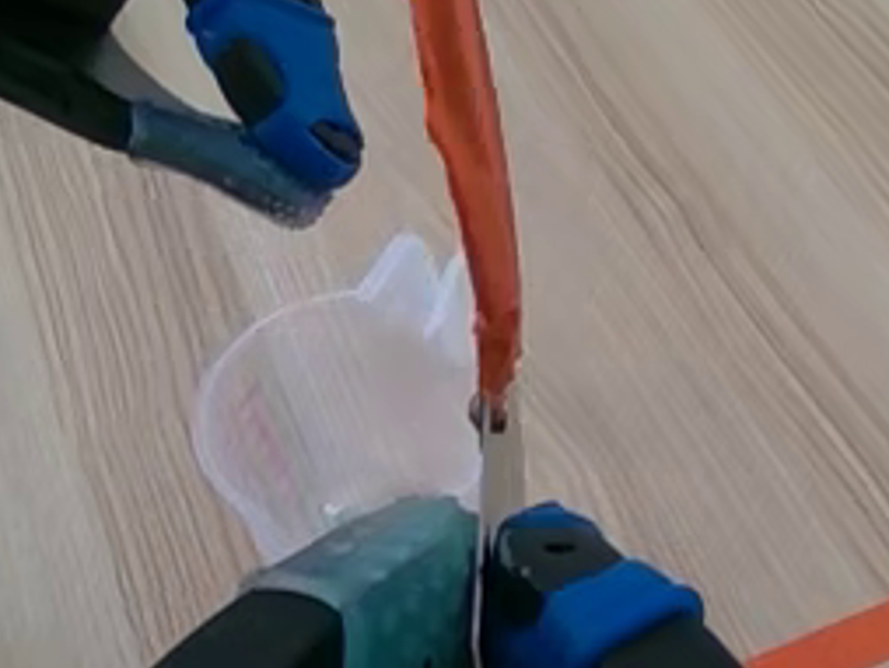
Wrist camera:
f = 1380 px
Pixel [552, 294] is 0 centimetres above the table.
